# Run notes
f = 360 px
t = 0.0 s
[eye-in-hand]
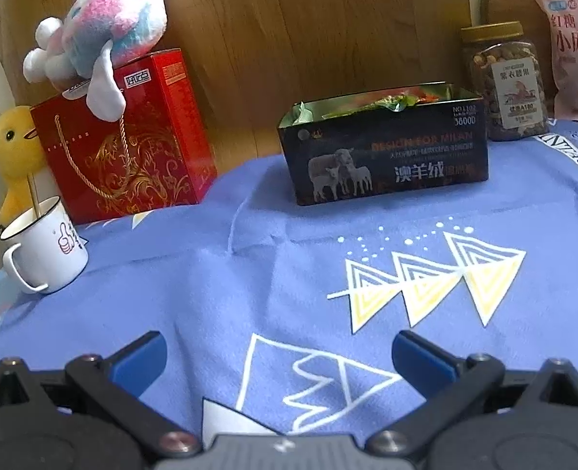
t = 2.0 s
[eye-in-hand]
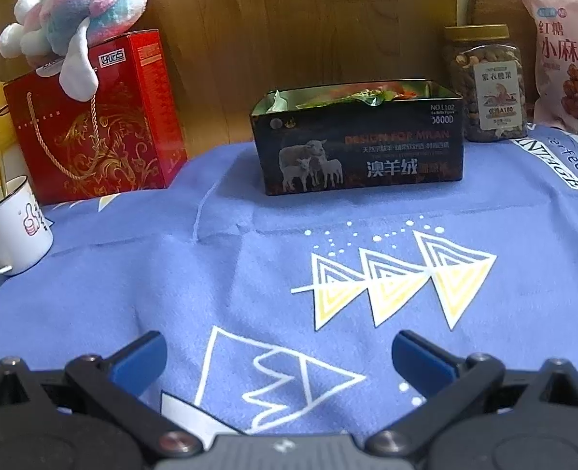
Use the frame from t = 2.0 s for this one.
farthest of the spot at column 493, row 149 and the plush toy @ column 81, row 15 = spot at column 493, row 149
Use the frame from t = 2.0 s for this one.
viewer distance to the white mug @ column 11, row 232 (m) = 0.29
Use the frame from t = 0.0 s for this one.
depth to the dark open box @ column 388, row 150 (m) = 0.32
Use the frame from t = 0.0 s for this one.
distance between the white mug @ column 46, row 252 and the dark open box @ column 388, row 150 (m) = 0.36
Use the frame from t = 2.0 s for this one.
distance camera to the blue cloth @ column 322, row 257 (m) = 0.26
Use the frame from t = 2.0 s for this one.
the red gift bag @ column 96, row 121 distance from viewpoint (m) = 0.37
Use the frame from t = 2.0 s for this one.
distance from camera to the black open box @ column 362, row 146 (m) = 0.32
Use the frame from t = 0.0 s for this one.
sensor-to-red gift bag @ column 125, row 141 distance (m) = 0.40
